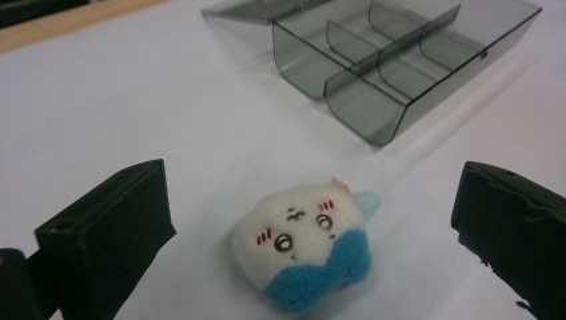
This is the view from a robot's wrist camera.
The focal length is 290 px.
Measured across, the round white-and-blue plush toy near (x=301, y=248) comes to 0.051 meters.
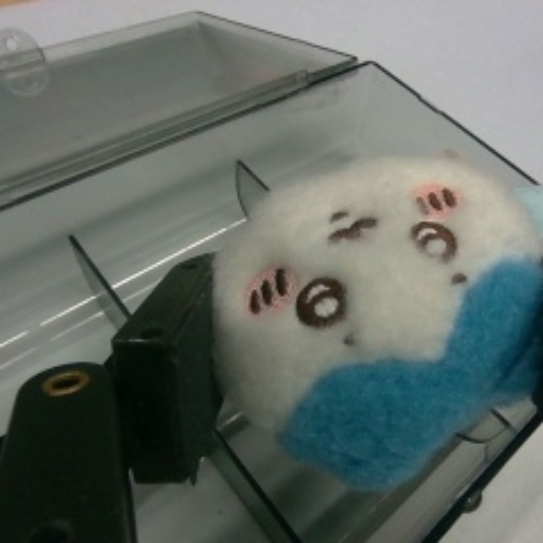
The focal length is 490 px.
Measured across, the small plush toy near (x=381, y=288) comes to 0.055 meters.
